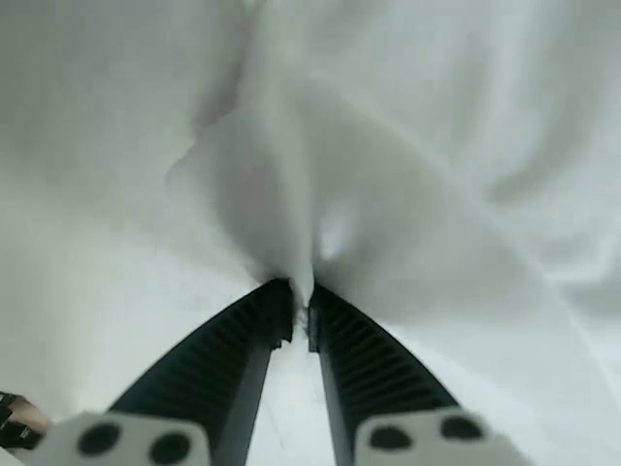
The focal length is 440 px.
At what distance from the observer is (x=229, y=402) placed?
86 mm

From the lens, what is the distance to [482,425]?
76mm

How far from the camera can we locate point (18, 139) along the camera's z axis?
0.388 feet

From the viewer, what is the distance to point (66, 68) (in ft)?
0.350

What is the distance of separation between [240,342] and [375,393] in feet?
0.112

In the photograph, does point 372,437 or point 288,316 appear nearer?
point 372,437

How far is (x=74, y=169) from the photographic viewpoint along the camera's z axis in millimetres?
125

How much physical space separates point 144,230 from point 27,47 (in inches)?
2.27

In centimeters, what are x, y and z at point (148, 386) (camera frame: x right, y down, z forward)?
(-3.5, 3.1, 8.9)

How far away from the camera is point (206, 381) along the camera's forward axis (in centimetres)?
9.1

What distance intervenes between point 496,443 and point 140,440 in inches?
2.31

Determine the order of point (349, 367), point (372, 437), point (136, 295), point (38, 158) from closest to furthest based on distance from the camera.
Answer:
1. point (372, 437)
2. point (349, 367)
3. point (38, 158)
4. point (136, 295)

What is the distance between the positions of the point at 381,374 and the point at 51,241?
0.371 feet

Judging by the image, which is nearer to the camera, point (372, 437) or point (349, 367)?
point (372, 437)

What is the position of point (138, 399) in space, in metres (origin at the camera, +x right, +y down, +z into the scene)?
(-0.035, 0.032, 0.086)

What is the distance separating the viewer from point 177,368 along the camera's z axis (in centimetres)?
9.4

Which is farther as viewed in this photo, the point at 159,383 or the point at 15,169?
the point at 15,169

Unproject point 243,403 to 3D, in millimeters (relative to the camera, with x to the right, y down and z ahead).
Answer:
(-16, 36, 92)

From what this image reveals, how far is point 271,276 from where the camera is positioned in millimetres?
142

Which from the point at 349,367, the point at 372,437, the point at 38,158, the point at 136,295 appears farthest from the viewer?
the point at 136,295

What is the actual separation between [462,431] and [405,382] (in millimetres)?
18

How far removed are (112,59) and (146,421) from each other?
8.3 cm

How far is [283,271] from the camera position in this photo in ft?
0.458
